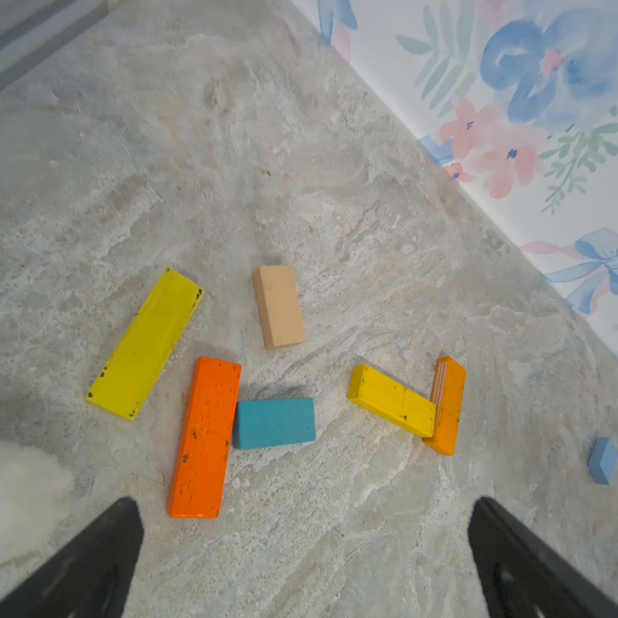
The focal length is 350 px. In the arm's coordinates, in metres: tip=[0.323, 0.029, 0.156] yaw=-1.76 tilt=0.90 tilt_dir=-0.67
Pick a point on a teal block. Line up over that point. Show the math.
Teal block: pixel (271, 423)
Going straight down, the gripper lands at: (192, 465)
Offset right in the picture ≈ 0.051 m
Offset up in the picture ≈ 0.023 m
Picture right, in the arm's axes = (cos(yaw), sin(yaw)) = (cos(-1.76), sin(-1.76)) = (-0.188, -0.982)
Picture up, in the arm's axes = (-sin(yaw), cos(yaw)) = (0.982, -0.188)
Move = offset right * picture right + offset up * picture up = 0.051 * (-0.188, -0.982) + 0.023 * (0.982, -0.188) = (0.013, -0.054) m
New position = tip + move = (0.323, 0.029) + (0.013, -0.054) = (0.336, -0.025) m
Distance to move = sqrt(0.013^2 + (-0.054)^2) = 0.056 m
Already lined up (within 0.02 m)? 0.056 >= 0.02, so no
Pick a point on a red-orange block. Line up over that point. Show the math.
Red-orange block: pixel (196, 483)
Going straight down, the gripper lands at: (192, 465)
Offset right in the picture ≈ 0.003 m
Offset up in the picture ≈ -0.010 m
Picture right, in the arm's axes = (cos(yaw), sin(yaw)) = (cos(-1.76), sin(-1.76)) = (-0.188, -0.982)
Picture up, in the arm's axes = (-sin(yaw), cos(yaw)) = (0.982, -0.188)
Move = offset right * picture right + offset up * picture up = 0.003 * (-0.188, -0.982) + (-0.010) * (0.982, -0.188) = (-0.010, -0.001) m
New position = tip + move = (0.323, 0.029) + (-0.010, -0.001) = (0.313, 0.028) m
Distance to move = sqrt((-0.010)^2 + (-0.001)^2) = 0.010 m
Already lined up (within 0.02 m)? 0.010 < 0.02, so yes
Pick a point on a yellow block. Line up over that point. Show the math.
Yellow block: pixel (124, 382)
Going straight down, the gripper lands at: (192, 465)
Offset right in the picture ≈ -0.044 m
Offset up in the picture ≈ 0.044 m
Picture right, in the arm's axes = (cos(yaw), sin(yaw)) = (cos(-1.76), sin(-1.76)) = (-0.188, -0.982)
Picture up, in the arm's axes = (-sin(yaw), cos(yaw)) = (0.982, -0.188)
Move = offset right * picture right + offset up * picture up = -0.044 * (-0.188, -0.982) + 0.044 * (0.982, -0.188) = (0.051, 0.035) m
New position = tip + move = (0.323, 0.029) + (0.051, 0.035) = (0.374, 0.064) m
Distance to move = sqrt(0.051^2 + 0.035^2) = 0.062 m
Already lined up (within 0.02 m)? 0.062 >= 0.02, so no
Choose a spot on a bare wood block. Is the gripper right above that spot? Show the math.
Bare wood block: pixel (275, 284)
Going straight down, the gripper lands at: (192, 465)
Offset right in the picture ≈ 0.050 m
Offset up in the picture ≈ 0.118 m
Picture right, in the arm's axes = (cos(yaw), sin(yaw)) = (cos(-1.76), sin(-1.76)) = (-0.188, -0.982)
Picture up, in the arm's axes = (-sin(yaw), cos(yaw)) = (0.982, -0.188)
Move = offset right * picture right + offset up * picture up = 0.050 * (-0.188, -0.982) + 0.118 * (0.982, -0.188) = (0.106, -0.071) m
New position = tip + move = (0.323, 0.029) + (0.106, -0.071) = (0.429, -0.042) m
Distance to move = sqrt(0.106^2 + (-0.071)^2) = 0.128 m
Lined up (within 0.02 m)? 0.128 >= 0.02, so no
